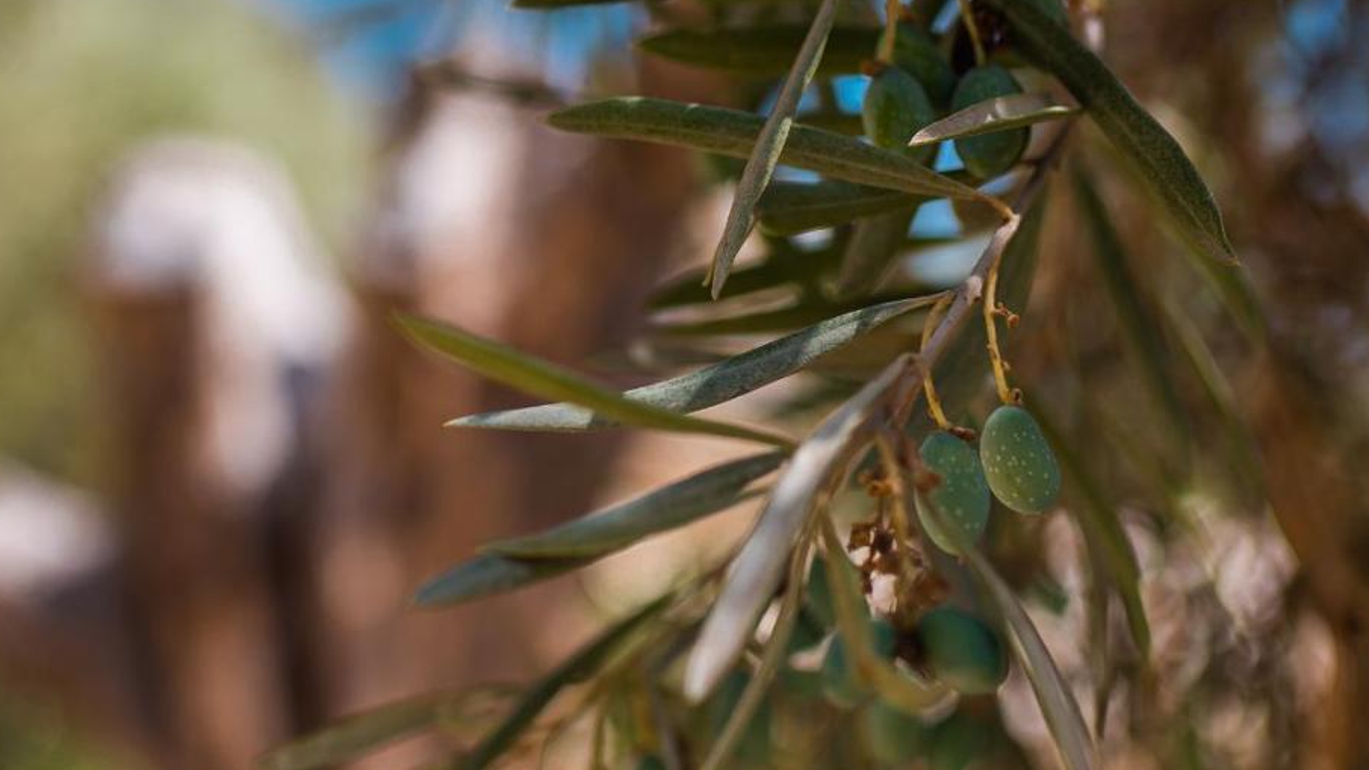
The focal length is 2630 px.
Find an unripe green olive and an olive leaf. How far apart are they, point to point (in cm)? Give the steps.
Unripe green olive: pixel (955, 492), depth: about 31.6 cm
Olive leaf: pixel (713, 374), depth: about 32.9 cm
Difference across the image: about 3.1 cm
Depth difference = 32.9 - 31.6 = 1.3 cm
Distance = sqrt(difference across the image^2 + depth difference^2) = sqrt(3.1^2 + 1.3^2) = 3.4 cm
